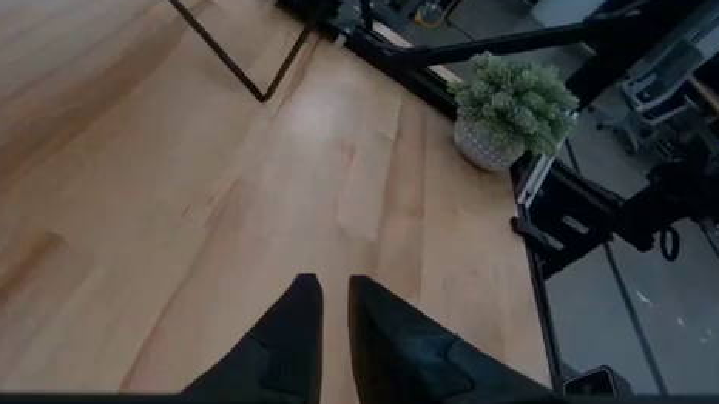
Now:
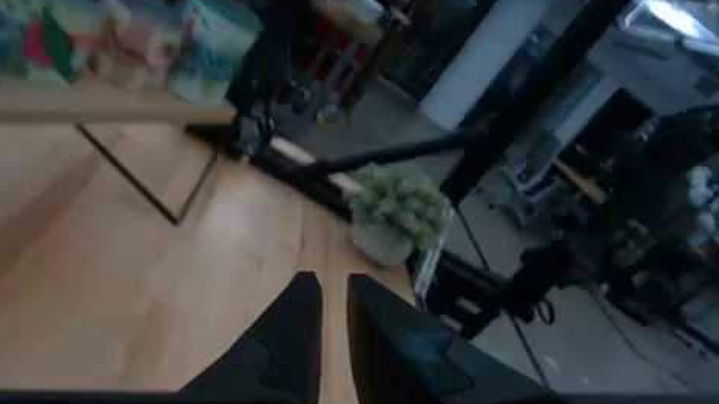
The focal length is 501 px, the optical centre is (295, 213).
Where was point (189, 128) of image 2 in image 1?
[280, 1]
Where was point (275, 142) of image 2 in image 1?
[374, 26]
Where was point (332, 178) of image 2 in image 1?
[434, 70]
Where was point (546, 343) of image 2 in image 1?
[643, 280]
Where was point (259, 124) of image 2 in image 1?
[361, 1]
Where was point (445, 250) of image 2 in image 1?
[557, 159]
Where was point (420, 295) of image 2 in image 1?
[524, 206]
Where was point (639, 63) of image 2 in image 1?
out of view
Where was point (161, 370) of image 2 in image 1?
[240, 252]
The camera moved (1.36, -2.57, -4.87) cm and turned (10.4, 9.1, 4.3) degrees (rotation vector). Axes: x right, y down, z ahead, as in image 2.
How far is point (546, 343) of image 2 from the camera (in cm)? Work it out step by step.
In image 1: (643, 280)
Lens distortion: small
With the camera's turn undone = (643, 280) rotated by (-10.4, -9.1, -4.3) degrees = (552, 343)
Parallax in x = 552 - 546 = 6 px, too small to triangulate
Estimated depth: about 305.2 cm
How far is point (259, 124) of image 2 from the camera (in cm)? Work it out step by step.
In image 1: (361, 1)
Lens distortion: small
With the camera's turn undone = (361, 1) rotated by (-10.4, -9.1, -4.3) degrees = (268, 101)
Parallax in y = 101 - 124 = -23 px
Pixels from centre = 101 - 213 = -112 px
Depth = (focal length * move down - pixels from centre * move ahead) / parallax = (501 * (-2.57) - (-112) * (-4.87)) / (-23) = (-1287.57 - 545.44) / (-23) = -1833.01 / (-23) = 79.7 cm
